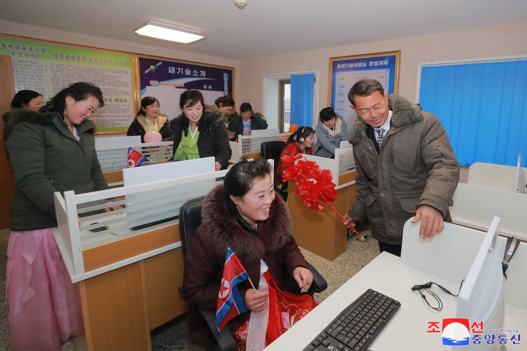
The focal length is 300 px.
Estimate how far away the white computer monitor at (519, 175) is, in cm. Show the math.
Opposite edges: (520, 154), (520, 192)
Physical size ≈ 33.0 cm
Size in the image = 192 − 154 = 38 px
Depth = focal length × physical size ÷ size in the image = 300 × 33.0 ÷ 38 = 260.5 cm
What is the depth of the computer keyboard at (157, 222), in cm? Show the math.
Opposite edges: (131, 229), (179, 217)
Physical size ≈ 26.3 cm
Size in the image = √((179 − 131)² + (229 − 217)²) = 49 px
Depth = focal length × physical size ÷ size in the image = 300 × 26.3 ÷ 49 = 161.0 cm
